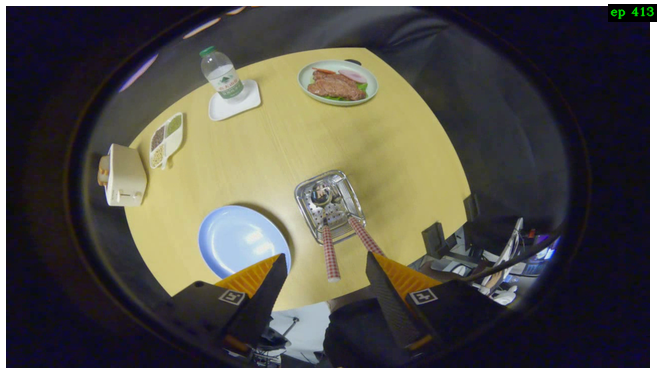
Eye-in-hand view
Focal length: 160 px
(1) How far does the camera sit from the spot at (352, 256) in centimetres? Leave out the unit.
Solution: 32.2
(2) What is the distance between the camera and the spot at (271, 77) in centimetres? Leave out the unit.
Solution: 31.8
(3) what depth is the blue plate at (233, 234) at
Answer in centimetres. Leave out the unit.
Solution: 28.5
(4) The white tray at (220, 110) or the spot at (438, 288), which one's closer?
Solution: spot at (438, 288)
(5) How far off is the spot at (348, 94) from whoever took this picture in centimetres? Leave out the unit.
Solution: 30.9
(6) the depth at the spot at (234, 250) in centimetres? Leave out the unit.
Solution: 28.5
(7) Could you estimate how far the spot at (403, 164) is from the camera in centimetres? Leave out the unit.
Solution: 34.7
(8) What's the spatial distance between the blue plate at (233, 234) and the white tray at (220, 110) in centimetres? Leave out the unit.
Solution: 34.2
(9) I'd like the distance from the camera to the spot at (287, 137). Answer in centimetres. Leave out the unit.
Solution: 32.1
